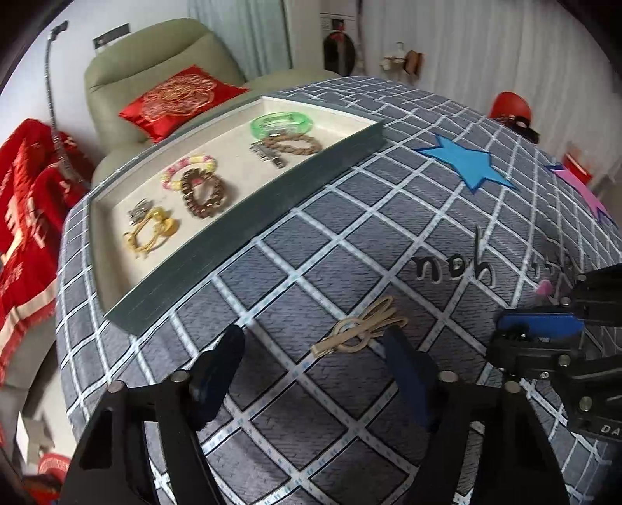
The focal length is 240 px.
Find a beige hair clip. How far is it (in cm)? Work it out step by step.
Pixel: (362, 326)
Opposite edges: (348, 316), (365, 347)
Span in the image = sqrt((365 - 348)^2 + (347 - 316)^2) = 35 px
True span ≈ 1.9 cm
Depth = focal length * true span / span in the image = 240 * 1.9 / 35 = 13.0 cm
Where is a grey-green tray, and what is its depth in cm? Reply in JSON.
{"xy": [233, 241], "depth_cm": 15.5}
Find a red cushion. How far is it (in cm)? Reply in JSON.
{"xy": [183, 97], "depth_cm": 61.5}
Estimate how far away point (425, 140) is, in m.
0.25
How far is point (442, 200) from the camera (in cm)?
18.1
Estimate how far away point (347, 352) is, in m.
0.12
